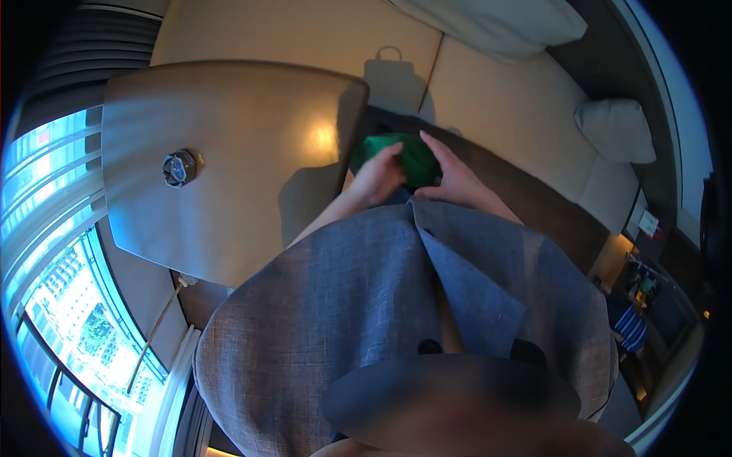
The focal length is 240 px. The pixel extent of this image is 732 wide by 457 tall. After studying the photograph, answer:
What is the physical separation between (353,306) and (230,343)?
107 mm

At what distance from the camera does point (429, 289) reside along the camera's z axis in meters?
0.184

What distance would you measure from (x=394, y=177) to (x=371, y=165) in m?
0.055

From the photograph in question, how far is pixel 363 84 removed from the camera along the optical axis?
1.260 ft

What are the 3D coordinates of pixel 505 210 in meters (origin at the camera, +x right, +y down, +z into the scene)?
(0.236, -0.035, 0.331)

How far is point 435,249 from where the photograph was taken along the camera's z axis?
179 millimetres

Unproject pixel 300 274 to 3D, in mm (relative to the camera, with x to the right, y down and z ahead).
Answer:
(-56, 39, 210)

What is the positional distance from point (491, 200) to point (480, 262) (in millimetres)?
204

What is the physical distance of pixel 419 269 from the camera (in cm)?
18.6

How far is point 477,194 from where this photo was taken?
340 millimetres

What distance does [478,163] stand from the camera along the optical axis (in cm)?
120.3

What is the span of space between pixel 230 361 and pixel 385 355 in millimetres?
119

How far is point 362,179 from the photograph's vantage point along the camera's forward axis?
0.359 m

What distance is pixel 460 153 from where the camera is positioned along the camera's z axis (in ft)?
3.886

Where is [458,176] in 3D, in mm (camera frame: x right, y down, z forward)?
(156, -88, 345)

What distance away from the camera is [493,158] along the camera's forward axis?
1200 mm
